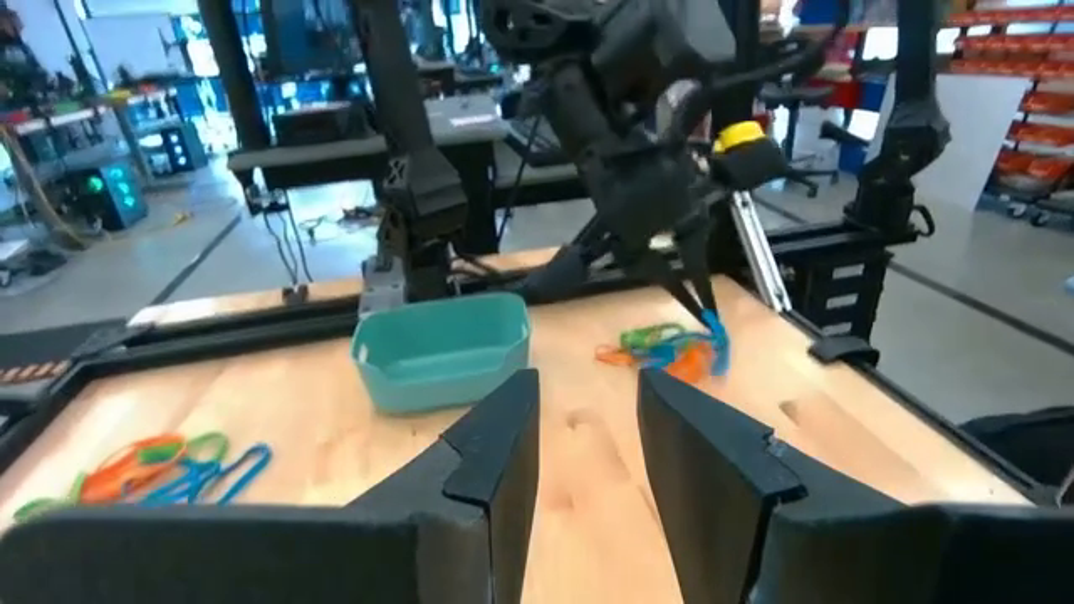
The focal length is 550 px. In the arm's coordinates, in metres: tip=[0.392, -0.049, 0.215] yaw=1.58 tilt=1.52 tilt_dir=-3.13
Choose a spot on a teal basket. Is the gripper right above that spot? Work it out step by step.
Teal basket: at (438, 351)
Going straight down, the gripper lands: below the image
Error right in the image ≈ -0.128 m
Error up in the image ≈ 0.383 m
Image right, in the arm's axes = (cos(yaw), sin(yaw)) = (cos(1.58), sin(1.58)) = (-0.009, 1.000)
Image up, in the arm's axes = (-sin(yaw), cos(yaw)) = (-1.000, -0.009)
Move = error right × image right + error up × image up = -0.128 × (-0.009, 1.000) + 0.383 × (-1.000, -0.009) = (-0.382, -0.131) m
New position = tip + move = (0.392, -0.049) + (-0.382, -0.131) = (0.010, -0.180) m
Distance to move = √((-0.382)² + (-0.131)²) = 0.404 m
Lined up (within 0.02 m)? 0.404 ≥ 0.02, so no
